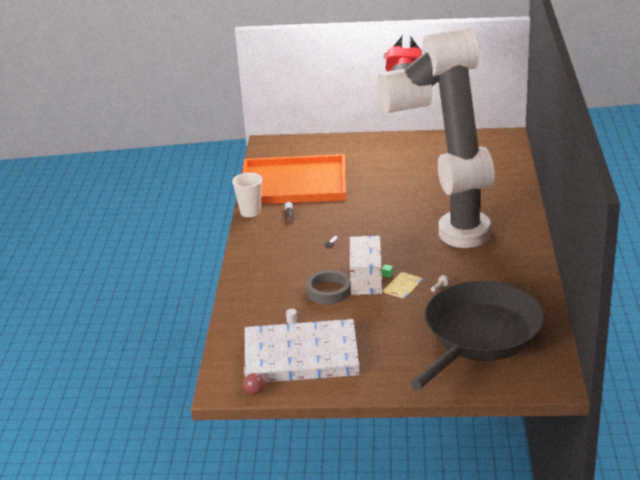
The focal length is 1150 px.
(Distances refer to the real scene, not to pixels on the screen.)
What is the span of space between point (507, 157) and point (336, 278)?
700 millimetres

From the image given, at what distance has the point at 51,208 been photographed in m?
4.532

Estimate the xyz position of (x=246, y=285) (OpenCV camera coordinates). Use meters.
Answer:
(-0.163, 0.101, 2.552)

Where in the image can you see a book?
(302, 350)

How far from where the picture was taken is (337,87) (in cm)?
308.8

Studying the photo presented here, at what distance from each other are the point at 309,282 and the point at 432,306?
0.286 m

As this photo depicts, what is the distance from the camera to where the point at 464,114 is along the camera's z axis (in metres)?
2.531

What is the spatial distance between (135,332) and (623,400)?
1.563 meters

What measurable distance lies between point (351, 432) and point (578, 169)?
136.7 cm

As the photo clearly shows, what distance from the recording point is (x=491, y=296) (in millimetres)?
2432

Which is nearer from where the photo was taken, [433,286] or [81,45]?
[433,286]

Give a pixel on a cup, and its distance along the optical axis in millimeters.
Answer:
(248,193), 2758 millimeters

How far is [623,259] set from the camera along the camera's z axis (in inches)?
157.60

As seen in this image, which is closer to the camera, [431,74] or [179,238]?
[431,74]

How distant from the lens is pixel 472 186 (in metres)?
2.564

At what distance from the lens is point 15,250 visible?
4.280 m

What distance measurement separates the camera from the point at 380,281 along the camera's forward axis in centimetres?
247.8

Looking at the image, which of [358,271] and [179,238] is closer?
[358,271]

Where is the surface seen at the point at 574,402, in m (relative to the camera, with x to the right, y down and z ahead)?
(0.476, 0.304, 2.160)
